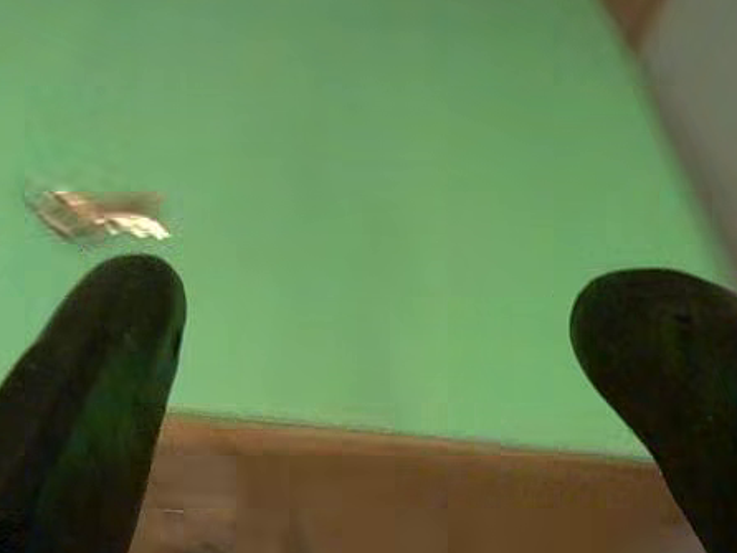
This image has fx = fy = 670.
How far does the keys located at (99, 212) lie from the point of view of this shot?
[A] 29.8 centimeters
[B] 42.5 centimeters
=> [A] 29.8 centimeters
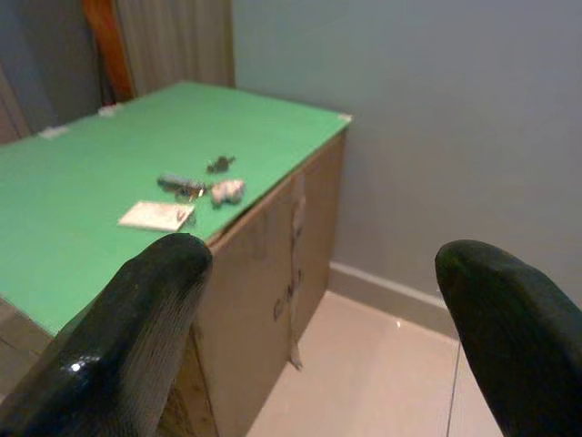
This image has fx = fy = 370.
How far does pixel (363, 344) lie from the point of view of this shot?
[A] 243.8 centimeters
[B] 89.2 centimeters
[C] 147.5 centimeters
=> [B] 89.2 centimeters
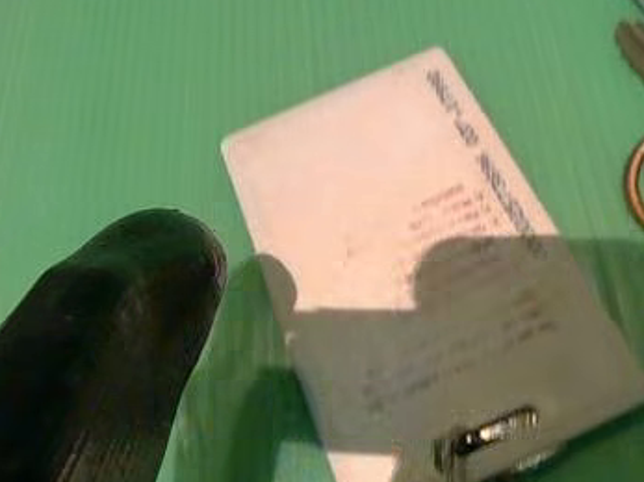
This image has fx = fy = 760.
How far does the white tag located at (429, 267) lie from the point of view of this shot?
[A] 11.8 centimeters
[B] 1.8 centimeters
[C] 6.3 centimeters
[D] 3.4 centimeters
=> [A] 11.8 centimeters
